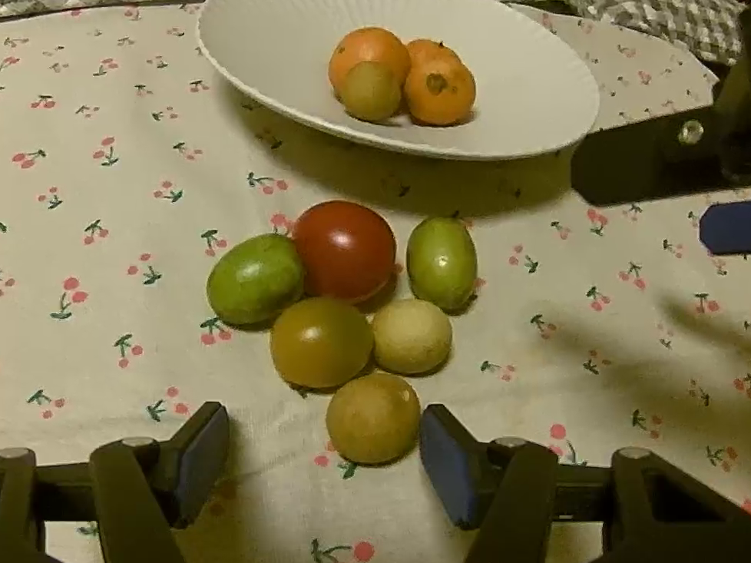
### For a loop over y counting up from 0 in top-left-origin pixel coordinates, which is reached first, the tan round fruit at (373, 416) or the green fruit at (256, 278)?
the green fruit

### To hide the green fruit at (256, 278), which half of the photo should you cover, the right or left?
left

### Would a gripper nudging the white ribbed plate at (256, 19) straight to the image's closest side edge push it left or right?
left

